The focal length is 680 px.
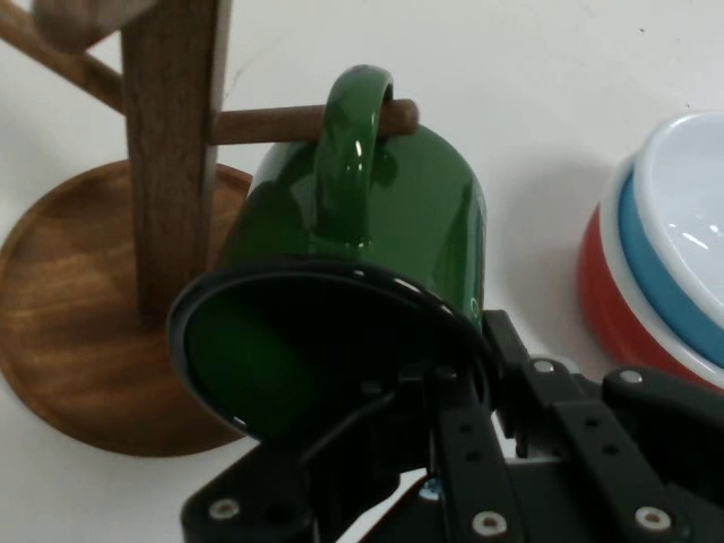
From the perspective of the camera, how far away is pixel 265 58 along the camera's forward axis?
0.427 m

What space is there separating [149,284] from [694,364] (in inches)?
9.86

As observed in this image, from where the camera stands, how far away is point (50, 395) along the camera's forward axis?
29.5 cm

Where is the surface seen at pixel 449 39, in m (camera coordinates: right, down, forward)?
(0.061, -0.163, 0.484)

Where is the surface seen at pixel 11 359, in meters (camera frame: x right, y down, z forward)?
(-0.151, 0.038, 0.297)

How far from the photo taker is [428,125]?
17.40 inches

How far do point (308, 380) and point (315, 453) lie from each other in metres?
0.094

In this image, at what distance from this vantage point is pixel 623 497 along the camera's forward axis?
3.84 inches

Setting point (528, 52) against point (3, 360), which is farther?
point (528, 52)

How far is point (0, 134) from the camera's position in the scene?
0.347 metres

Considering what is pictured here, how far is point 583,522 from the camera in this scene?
0.102 metres

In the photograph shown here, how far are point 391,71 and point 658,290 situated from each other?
22.6 centimetres

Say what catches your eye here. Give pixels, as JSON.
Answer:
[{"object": "trunk", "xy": [171, 147]}]

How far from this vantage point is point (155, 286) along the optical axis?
0.295 meters

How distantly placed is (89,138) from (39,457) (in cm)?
16.6

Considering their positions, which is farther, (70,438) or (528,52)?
(528,52)

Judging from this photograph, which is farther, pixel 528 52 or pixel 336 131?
pixel 528 52

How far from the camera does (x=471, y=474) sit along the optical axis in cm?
10.6
